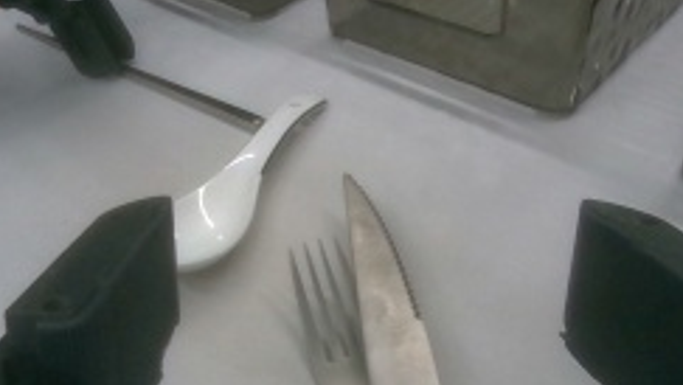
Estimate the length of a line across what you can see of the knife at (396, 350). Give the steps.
Actual span ≈ 1.9 cm
Edges: (365, 355), (429, 346)
Span in the image = √((429 − 365)² + (355 − 346)²) = 65 px
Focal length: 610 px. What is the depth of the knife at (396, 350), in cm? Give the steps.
Depth = focal length × actual span ÷ span in the image = 610 × 1.9 ÷ 65 = 17.8 cm
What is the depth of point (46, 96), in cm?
35.2
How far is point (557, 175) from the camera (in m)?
0.252
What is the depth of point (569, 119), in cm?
27.6
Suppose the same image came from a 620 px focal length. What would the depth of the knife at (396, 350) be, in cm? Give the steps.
Depth = focal length × actual span ÷ span in the image = 620 × 1.9 ÷ 65 = 18.1 cm
